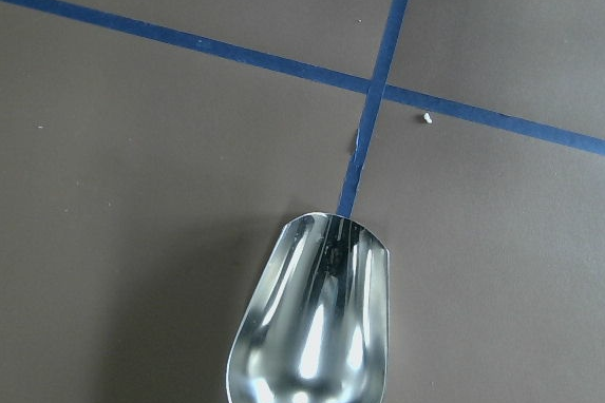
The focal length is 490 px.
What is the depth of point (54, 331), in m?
0.34
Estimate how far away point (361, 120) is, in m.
0.33
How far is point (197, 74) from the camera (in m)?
0.33
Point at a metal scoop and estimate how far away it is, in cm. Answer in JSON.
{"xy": [308, 353], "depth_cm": 31.3}
